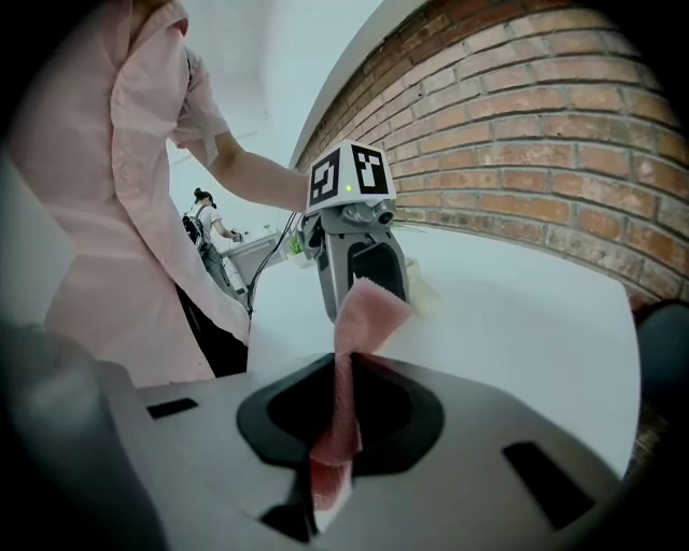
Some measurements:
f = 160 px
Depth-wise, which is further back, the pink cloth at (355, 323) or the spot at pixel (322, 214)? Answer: spot at pixel (322, 214)
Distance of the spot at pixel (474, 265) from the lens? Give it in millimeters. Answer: 270
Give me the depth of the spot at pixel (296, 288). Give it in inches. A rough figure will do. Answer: 14
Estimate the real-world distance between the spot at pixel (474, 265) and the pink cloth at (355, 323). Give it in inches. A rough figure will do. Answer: 12
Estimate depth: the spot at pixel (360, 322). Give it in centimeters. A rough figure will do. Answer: 11
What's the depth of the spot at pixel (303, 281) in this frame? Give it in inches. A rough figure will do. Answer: 15
